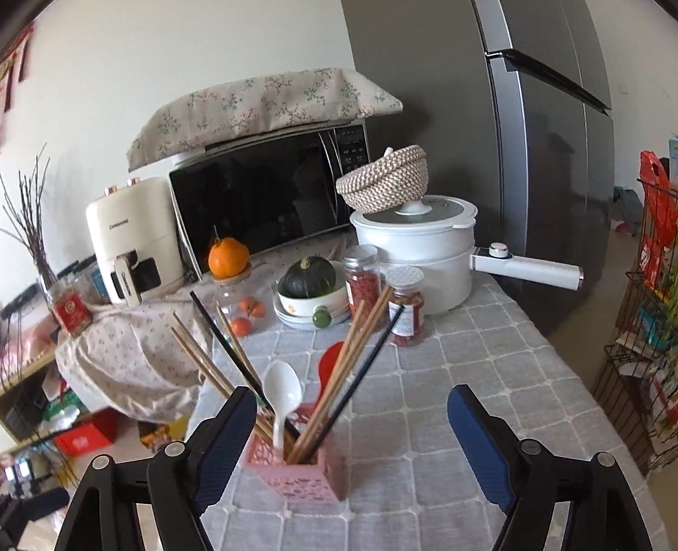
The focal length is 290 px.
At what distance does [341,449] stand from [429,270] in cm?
30.0

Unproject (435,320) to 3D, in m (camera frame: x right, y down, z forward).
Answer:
(0.172, 0.078, 0.493)

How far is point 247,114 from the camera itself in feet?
1.630

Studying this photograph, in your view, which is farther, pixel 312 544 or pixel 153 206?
pixel 153 206

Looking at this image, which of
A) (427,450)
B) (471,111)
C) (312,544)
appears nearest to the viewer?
(312,544)

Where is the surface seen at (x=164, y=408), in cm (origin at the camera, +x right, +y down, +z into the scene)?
(-45.7, 32.3, 58.9)

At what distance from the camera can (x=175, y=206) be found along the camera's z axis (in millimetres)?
516

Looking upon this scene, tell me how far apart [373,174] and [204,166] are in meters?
0.337

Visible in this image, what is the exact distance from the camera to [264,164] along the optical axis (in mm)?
572

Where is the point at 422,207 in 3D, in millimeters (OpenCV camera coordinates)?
(149, -126, 500)

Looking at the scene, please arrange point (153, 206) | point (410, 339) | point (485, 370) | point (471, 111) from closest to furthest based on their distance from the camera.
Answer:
point (485, 370) → point (410, 339) → point (471, 111) → point (153, 206)

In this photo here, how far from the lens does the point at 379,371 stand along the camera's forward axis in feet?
1.364

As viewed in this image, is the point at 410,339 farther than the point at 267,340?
No

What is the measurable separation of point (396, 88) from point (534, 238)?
0.551 metres

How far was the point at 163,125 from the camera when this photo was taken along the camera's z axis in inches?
16.79

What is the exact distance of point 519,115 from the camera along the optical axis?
0.421 m

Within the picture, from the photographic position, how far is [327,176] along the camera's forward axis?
25.29 inches

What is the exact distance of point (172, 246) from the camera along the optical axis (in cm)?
62.6

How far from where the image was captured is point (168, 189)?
2.022ft

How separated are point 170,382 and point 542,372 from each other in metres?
0.779

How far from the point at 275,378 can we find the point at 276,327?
346 mm

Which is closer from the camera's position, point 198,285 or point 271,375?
point 271,375

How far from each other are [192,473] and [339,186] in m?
0.492
